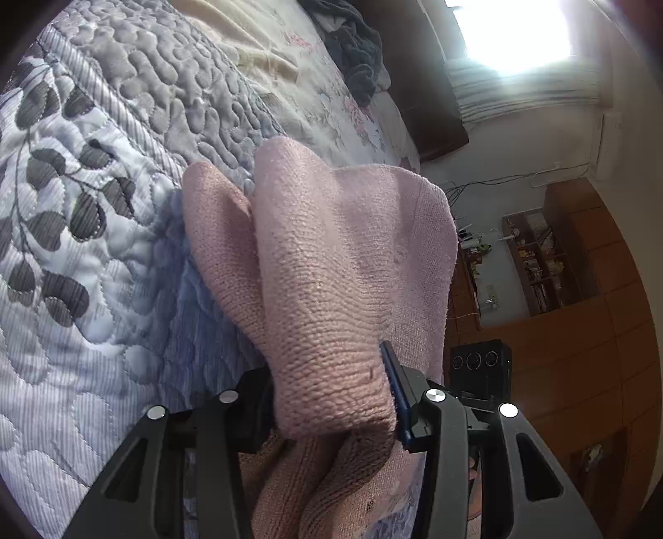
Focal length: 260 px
Pick the nearer of the spot at pixel x=443, y=411 and the floral sheet located at x=323, y=99. Format: JSON -> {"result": "spot at pixel x=443, y=411"}
checking depth order, the pink knitted garment located at x=323, y=265 or the spot at pixel x=386, y=279 nearer the camera? Format: JSON -> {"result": "pink knitted garment located at x=323, y=265"}
Guess how far the spot at pixel x=300, y=486 is from the lens. [centimeters] Format: JSON -> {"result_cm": 7.5}
Tell me how far into the scene the spot at pixel x=280, y=219 sits, measured from the camera. [centimeters] Format: JSON -> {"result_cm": 8.7}
how far is it the pink knitted garment located at x=323, y=265 to the floral sheet located at x=323, y=99
[centimeters] Format: JSON -> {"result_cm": 52.8}
How far does the spot at pixel x=270, y=117 lie from the point of view of this shot? [centimeters] Format: JSON -> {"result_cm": 24.0}
